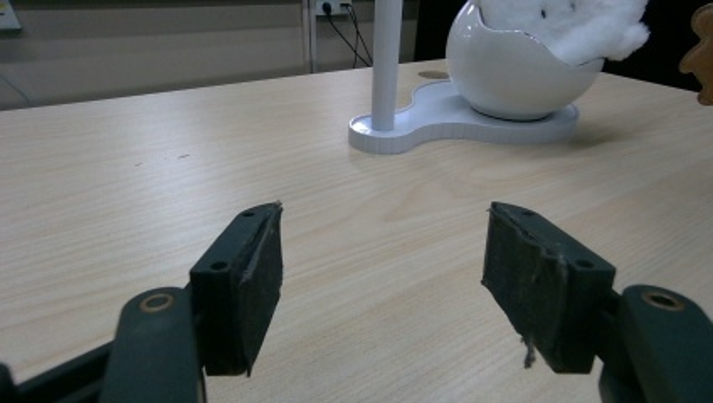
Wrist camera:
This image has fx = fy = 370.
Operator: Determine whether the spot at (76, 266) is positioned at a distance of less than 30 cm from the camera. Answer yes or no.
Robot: Yes.
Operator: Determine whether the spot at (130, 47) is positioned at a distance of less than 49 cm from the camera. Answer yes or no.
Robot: No.
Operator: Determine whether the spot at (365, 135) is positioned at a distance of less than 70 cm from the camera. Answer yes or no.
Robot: Yes.
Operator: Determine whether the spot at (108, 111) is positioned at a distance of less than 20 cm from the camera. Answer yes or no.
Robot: No.
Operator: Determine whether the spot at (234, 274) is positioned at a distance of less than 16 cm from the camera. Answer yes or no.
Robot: Yes.
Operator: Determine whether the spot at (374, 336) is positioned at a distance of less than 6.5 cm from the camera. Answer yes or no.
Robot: No.
